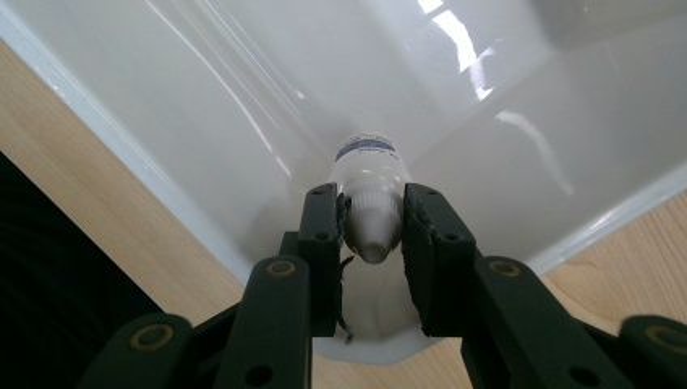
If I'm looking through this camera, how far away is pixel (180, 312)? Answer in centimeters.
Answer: It's 25.0 cm away.
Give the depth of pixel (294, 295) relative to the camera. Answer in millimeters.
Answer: 64 mm.
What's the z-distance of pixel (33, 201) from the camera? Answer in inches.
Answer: Roughly 13.7 in from the viewpoint.
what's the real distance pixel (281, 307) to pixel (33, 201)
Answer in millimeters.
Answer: The distance is about 413 mm.
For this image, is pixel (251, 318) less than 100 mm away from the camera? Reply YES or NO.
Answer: YES
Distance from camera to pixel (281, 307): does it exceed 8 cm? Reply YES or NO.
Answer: NO
